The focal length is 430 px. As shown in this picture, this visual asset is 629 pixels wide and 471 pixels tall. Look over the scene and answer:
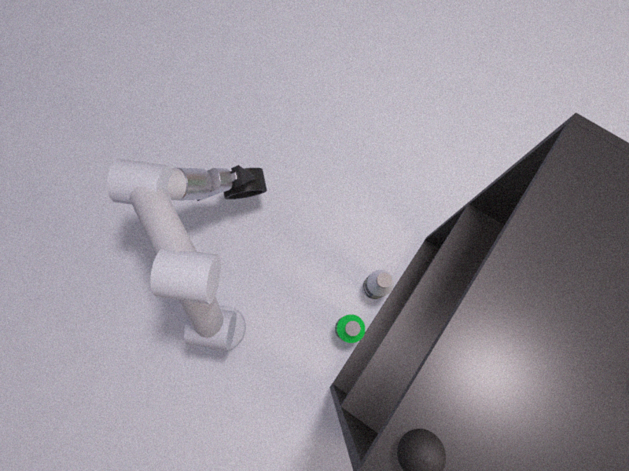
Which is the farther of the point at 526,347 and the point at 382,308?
the point at 382,308

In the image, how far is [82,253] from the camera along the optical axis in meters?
1.037

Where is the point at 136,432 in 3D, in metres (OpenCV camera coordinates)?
(-0.394, 0.437, 0.949)

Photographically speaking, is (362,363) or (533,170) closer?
(533,170)

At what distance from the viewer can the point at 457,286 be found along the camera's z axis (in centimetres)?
71.0

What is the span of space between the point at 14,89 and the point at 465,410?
51.52 inches

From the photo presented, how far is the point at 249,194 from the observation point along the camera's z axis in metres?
0.981

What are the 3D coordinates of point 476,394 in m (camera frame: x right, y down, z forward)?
(0.147, 0.144, 0.389)

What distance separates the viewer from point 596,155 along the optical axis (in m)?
0.440

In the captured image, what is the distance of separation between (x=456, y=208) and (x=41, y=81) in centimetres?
113.1

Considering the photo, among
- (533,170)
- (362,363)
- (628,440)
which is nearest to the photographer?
(628,440)

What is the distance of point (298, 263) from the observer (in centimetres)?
103.3

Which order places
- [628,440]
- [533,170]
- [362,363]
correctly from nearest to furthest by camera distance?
[628,440] < [533,170] < [362,363]

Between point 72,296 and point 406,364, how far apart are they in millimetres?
792

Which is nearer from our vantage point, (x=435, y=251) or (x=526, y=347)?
(x=526, y=347)

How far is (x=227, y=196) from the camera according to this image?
920 millimetres

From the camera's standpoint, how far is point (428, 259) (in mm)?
1024

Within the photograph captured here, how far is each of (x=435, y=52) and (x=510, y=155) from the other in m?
0.344

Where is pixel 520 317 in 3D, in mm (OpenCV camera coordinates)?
(194, 77, 404)

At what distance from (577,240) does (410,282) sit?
60.1 cm

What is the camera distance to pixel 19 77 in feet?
3.739

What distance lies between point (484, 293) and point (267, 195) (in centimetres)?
73.4

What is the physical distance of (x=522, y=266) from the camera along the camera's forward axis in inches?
16.34
